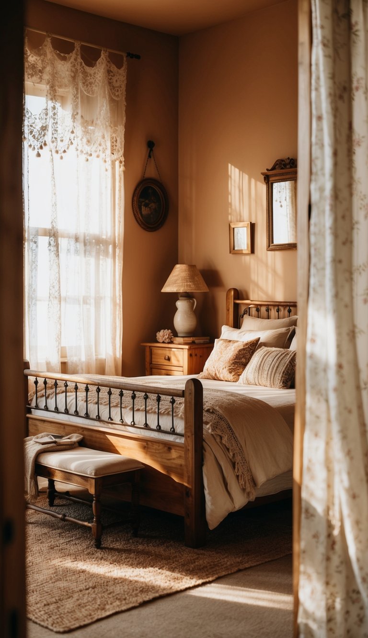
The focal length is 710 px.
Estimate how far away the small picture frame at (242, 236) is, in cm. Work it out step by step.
Edges: (241, 222), (241, 254)
True size ≈ 27.5 cm
Size in pixels = 254 − 222 = 32 px
Distance from the camera = focal length × true size / size in pixels = 710 × 27.5 / 32 = 610.2 cm
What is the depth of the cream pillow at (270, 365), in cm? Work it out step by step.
Edges: (238, 380), (294, 379)
True size ≈ 37.6 cm
Size in pixels = √((294 − 238)² + (380 − 379)²) = 56 px
Distance from the camera = focal length × true size / size in pixels = 710 × 37.6 / 56 = 476.7 cm
